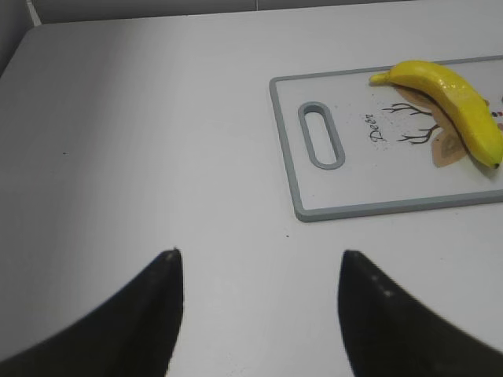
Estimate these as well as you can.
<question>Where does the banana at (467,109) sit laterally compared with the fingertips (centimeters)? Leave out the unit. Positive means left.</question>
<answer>-23.2</answer>
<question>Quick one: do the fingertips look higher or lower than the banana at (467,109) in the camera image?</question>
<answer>lower</answer>
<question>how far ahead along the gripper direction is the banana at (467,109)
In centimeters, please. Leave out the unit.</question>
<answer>32.9</answer>
